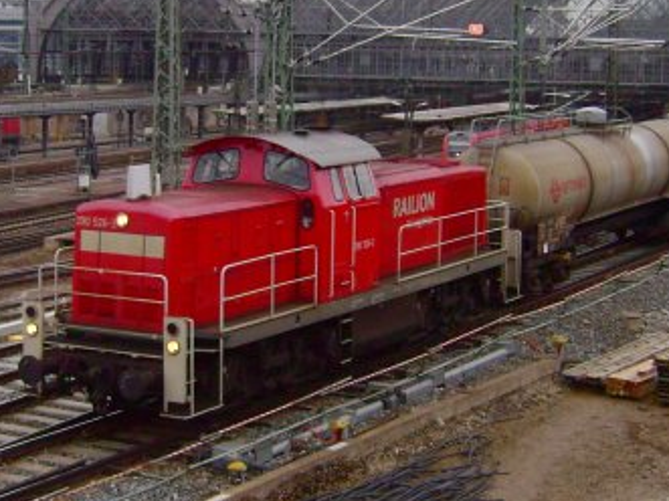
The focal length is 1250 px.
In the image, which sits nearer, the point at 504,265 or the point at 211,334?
the point at 211,334

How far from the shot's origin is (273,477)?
12706 mm

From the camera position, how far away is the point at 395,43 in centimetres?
6904

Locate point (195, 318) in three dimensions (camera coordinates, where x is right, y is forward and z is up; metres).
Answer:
(-1.61, 14.29, -0.78)

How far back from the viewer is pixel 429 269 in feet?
60.8

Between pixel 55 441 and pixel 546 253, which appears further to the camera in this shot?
pixel 546 253

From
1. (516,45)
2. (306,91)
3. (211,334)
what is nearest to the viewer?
(211,334)

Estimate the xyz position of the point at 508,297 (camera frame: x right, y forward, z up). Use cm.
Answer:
(296, 2146, -81)

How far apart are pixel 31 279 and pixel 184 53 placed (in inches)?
2199

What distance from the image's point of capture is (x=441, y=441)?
14838 mm

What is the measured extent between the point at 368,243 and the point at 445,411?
101 inches

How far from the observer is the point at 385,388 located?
15.8 m

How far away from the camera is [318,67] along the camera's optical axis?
227 ft

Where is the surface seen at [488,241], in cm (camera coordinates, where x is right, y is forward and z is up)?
(250, 2046, 15)

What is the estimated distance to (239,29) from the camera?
69204 mm

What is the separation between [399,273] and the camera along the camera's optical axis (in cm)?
1774

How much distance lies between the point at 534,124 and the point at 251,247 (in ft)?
43.9

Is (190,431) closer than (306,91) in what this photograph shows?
Yes

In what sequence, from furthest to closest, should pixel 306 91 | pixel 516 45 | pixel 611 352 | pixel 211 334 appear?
pixel 306 91, pixel 516 45, pixel 611 352, pixel 211 334

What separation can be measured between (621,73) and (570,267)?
47.3 m

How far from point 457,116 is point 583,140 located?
2883 centimetres

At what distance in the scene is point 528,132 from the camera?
24.8 metres

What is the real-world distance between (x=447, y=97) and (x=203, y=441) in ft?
206
